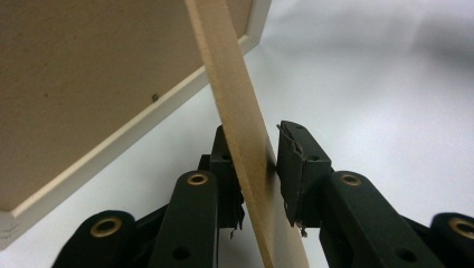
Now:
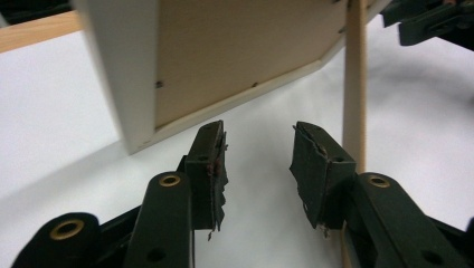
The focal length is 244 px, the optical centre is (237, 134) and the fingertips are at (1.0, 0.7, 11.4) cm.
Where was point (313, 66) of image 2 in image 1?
[242, 44]
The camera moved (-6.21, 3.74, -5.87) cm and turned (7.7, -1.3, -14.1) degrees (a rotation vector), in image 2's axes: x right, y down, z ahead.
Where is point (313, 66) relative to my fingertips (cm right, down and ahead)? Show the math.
Match in image 1: (242, 44)
Lens distortion: small
Corrected for the turn = (242, 44) rotated by (-7.7, 1.3, 14.1) degrees = (264, 84)
Disparity in x = 264 - 313 = -49 px
Pixels from centre = 264 - 237 = 27 px
Depth = (focal length × move right - pixels from centre × move ahead) / disparity = (244 × (-6.21) - 27 × (-5.87)) / (-49) = (-1515.24 - (-158.49)) / (-49) = -1356.75 / (-49) = 27.7 cm
Right of the camera = (x - centre x) × depth / focal length = (313 - 237) × 27.7 / 244 = 8.6 cm
Down from the camera = (y - centre y) × depth / focal length = (66 - 134) × 27.7 / 244 = -7.7 cm
From the fingertips = (right, down, depth) - fingertips = (8.6, -7.7, 27.7) - (1.0, 0.7, 11.4) = (7.6, -8.4, 16.3) cm
Between the fingers? no
